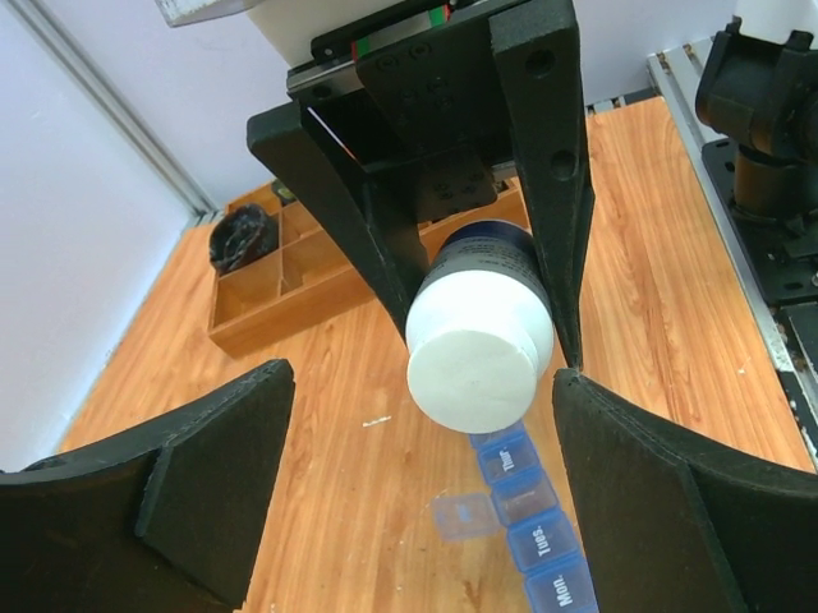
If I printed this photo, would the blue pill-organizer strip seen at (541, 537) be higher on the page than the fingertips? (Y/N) N.
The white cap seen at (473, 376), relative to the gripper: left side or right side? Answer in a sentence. In the photo, the white cap seen at (473, 376) is found to the right of the gripper.
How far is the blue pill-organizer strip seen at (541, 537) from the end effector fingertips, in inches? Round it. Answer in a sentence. The Euclidean distance from the gripper fingertips to the blue pill-organizer strip seen at (541, 537) is 8 inches.
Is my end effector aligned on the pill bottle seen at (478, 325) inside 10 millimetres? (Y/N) N
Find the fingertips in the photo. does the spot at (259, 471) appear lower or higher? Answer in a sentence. In the photo, the spot at (259, 471) appears lower than the fingertips.
